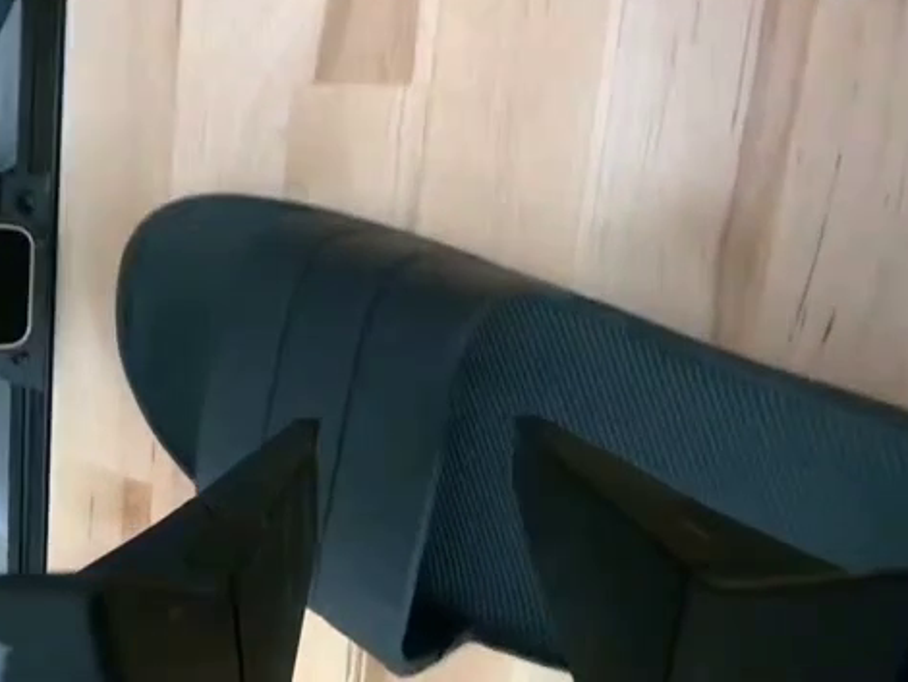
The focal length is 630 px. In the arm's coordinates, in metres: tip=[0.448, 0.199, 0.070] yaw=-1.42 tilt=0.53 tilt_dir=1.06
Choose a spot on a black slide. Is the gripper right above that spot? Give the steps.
Black slide: pixel (304, 313)
Spot straight below the gripper: (473, 414)
Error right in the picture ≈ -0.040 m
Error up in the picture ≈ 0.021 m
Picture right, in the arm's axes = (cos(yaw), sin(yaw)) = (cos(-1.42), sin(-1.42)) = (0.150, -0.989)
Picture up, in the arm's axes = (-sin(yaw), cos(yaw)) = (0.989, 0.150)
Move = error right × picture right + error up × picture up = -0.040 × (0.150, -0.989) + 0.021 × (0.989, 0.150) = (0.015, 0.043) m
New position = tip + move = (0.448, 0.199) + (0.015, 0.043) = (0.463, 0.242) m
Distance to move = √(0.015² + 0.043²) = 0.046 m
Lined up (within 0.02 m)? 0.046 ≥ 0.02, so no
